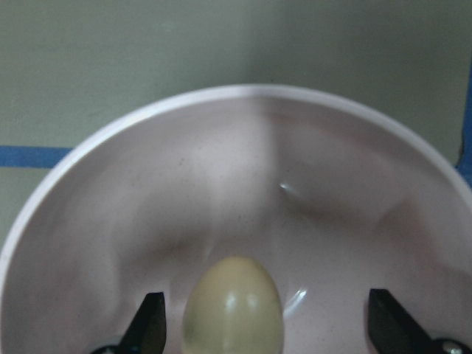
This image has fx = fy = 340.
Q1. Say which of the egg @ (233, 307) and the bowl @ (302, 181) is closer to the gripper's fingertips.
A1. egg

